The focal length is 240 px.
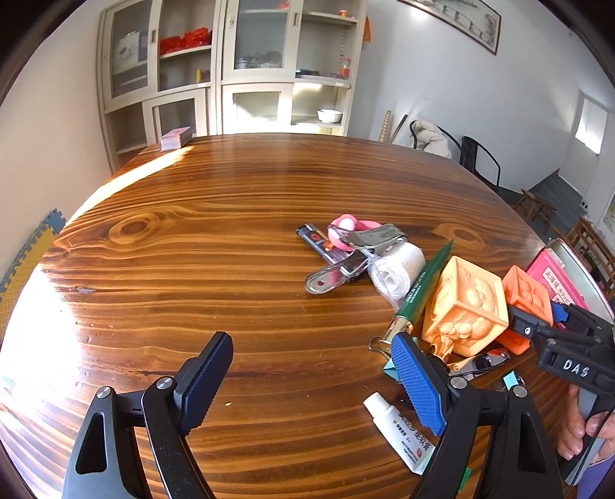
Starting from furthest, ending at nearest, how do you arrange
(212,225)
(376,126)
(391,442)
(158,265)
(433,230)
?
(376,126) > (433,230) > (212,225) > (158,265) > (391,442)

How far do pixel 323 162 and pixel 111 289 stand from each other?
394 mm

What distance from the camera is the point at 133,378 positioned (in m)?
0.122

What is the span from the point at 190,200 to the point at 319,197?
0.585 feet

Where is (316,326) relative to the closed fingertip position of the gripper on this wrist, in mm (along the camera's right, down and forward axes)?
(4, 8, 44)

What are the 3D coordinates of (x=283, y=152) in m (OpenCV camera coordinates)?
(-0.056, -0.241, 0.439)

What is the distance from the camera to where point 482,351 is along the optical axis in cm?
16.4

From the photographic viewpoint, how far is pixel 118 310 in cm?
15.7

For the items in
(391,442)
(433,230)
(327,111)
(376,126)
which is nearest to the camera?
(391,442)

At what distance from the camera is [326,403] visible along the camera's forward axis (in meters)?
0.134

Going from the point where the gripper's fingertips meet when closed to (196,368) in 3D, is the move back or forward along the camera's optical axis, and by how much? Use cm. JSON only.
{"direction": "back", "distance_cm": 5.3}

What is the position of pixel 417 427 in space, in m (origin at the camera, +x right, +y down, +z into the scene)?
(0.071, 0.106, 0.122)

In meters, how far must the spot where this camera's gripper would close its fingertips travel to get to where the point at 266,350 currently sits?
0.045

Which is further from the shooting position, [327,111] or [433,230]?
[327,111]

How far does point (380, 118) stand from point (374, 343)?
2063 millimetres

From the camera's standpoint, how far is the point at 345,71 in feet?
3.644

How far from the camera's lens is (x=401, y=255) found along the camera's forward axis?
18.3 cm

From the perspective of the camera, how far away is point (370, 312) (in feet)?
0.616

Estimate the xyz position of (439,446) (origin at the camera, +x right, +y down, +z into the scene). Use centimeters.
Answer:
(3.4, 4.8, 4.3)

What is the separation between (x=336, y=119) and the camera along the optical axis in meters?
1.386

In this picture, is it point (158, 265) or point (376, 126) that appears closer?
point (158, 265)

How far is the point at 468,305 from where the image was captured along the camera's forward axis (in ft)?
0.439

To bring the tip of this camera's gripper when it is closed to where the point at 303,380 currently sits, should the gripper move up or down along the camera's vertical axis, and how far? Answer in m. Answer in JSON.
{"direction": "down", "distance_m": 0.038}

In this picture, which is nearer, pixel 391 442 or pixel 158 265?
pixel 391 442

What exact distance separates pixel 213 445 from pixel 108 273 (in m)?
0.202

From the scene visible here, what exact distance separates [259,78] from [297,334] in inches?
58.04

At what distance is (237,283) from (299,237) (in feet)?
0.277
